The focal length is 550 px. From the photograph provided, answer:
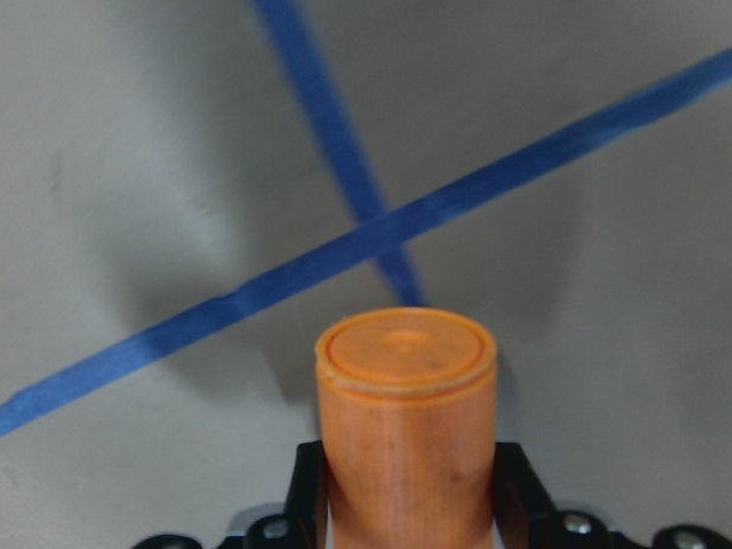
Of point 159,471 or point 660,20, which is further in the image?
point 159,471

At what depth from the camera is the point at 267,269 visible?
0.162 m

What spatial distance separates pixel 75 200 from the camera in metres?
0.150

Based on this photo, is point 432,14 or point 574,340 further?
point 574,340

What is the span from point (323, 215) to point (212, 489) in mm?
100

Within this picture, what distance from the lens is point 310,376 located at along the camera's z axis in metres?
0.175

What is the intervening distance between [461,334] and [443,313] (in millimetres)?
14

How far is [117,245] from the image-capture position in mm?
155

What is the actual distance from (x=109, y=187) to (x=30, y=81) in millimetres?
31

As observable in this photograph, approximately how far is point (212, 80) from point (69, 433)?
0.116m

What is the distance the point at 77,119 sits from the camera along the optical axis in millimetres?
143

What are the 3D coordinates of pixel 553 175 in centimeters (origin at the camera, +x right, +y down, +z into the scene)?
(5.5, -2.9, 16.4)

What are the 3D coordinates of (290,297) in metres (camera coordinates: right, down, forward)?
(-0.023, 0.007, 0.166)

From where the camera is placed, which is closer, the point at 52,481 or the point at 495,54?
the point at 495,54

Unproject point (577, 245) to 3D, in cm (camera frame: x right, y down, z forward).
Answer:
(6.6, -0.9, 17.2)

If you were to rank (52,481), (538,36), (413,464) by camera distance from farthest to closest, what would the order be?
1. (52,481)
2. (538,36)
3. (413,464)

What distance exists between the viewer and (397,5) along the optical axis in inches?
5.65

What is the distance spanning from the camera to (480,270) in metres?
0.171

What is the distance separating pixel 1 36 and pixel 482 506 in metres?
0.166

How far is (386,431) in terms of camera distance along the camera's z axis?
12.6 centimetres

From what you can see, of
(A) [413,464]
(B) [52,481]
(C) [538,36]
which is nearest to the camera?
(A) [413,464]

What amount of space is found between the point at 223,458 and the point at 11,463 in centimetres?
6.5

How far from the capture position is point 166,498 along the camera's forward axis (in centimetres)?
18.3
